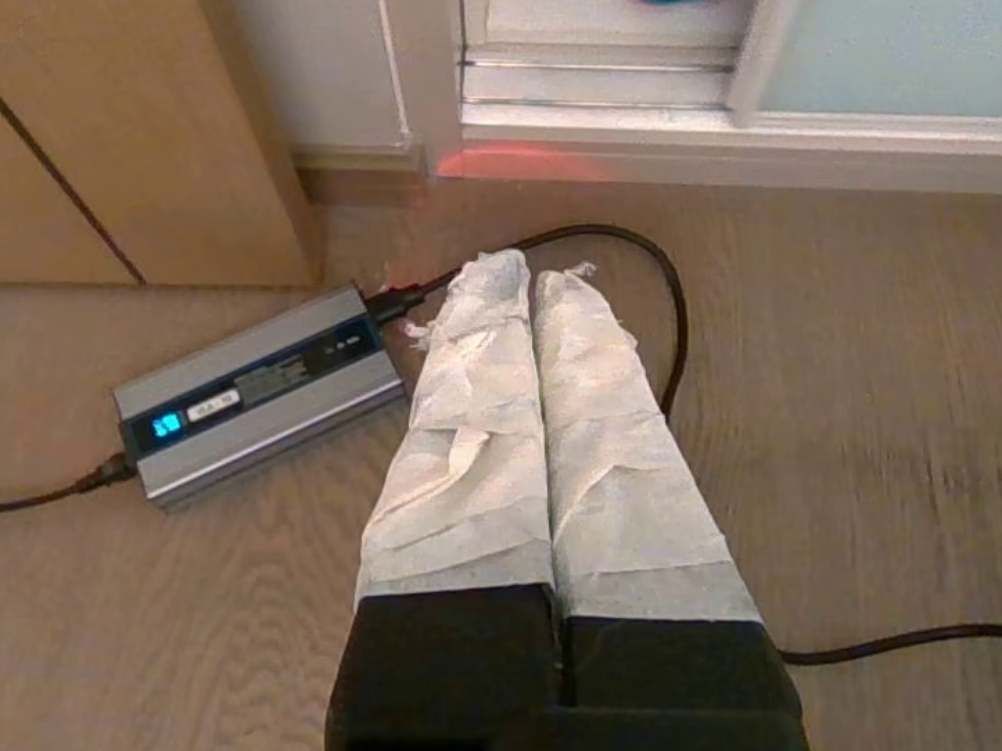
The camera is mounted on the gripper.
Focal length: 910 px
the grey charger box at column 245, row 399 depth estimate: 29.4 inches
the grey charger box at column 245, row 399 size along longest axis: 8.9 inches
